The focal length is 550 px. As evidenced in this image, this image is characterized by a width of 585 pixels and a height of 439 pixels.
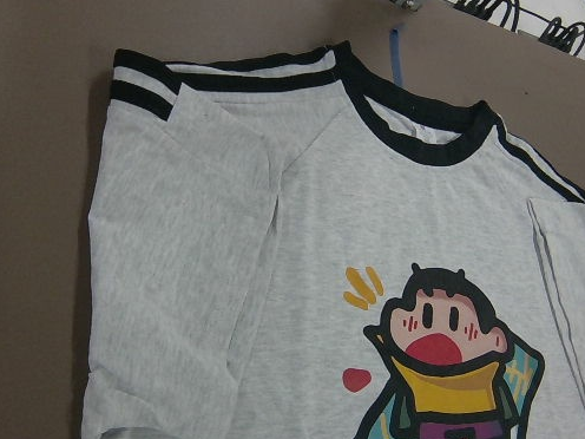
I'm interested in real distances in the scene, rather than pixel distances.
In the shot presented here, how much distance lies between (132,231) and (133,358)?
0.07 metres

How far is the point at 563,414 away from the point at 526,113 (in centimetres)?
30.3

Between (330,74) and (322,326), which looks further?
(330,74)

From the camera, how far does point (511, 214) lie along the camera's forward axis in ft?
1.68

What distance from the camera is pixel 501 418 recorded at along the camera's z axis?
42.4 cm

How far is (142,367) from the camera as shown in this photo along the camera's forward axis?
11.73 inches

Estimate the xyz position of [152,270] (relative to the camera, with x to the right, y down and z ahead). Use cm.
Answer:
(-8.3, 3.0, 32.4)

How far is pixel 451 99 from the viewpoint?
1.723 ft

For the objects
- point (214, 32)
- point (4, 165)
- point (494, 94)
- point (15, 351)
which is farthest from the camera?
point (494, 94)

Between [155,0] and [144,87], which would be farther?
[155,0]

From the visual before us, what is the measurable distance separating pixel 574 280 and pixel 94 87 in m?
0.46

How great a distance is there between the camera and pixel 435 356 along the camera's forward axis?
1.348 ft

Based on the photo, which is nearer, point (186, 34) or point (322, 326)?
point (322, 326)

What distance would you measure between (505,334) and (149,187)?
12.37 inches

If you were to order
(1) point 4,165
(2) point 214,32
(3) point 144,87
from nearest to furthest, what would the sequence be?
1. (1) point 4,165
2. (3) point 144,87
3. (2) point 214,32

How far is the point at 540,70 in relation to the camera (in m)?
0.62

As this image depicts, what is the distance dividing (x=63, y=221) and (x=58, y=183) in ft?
0.07

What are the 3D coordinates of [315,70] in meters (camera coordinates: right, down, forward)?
(0.018, -0.119, 0.442)

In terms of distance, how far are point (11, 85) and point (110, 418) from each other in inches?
7.76

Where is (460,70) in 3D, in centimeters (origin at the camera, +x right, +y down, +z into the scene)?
(16.6, -14.7, 54.7)

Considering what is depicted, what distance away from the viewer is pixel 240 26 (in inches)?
16.71

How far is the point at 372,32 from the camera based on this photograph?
49.7 centimetres

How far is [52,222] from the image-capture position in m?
0.31
